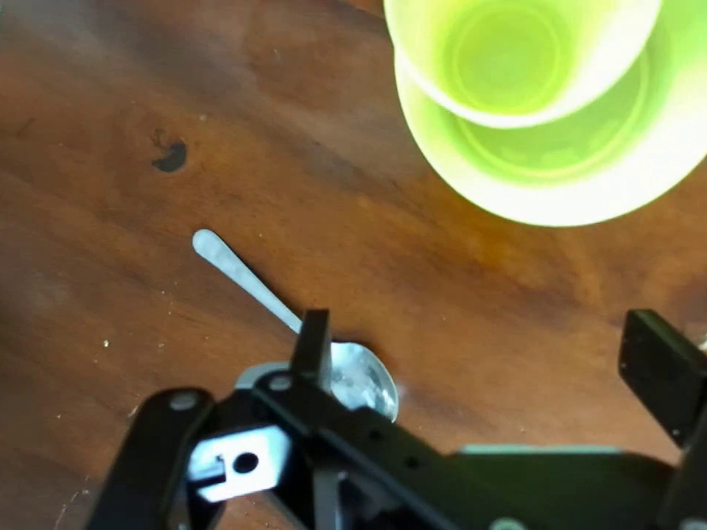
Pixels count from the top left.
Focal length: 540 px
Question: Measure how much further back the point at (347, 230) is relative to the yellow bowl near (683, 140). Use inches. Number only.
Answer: 3.0

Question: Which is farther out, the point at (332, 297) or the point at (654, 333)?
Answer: point at (332, 297)

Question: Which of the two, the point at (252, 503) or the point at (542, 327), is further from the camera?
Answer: point at (252, 503)

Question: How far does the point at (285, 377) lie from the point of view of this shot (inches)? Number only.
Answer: 4.6

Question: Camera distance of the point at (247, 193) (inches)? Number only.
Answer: 10.5

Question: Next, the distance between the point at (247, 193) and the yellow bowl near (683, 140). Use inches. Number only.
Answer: 7.4

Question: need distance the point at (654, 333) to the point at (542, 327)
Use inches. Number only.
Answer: 4.2

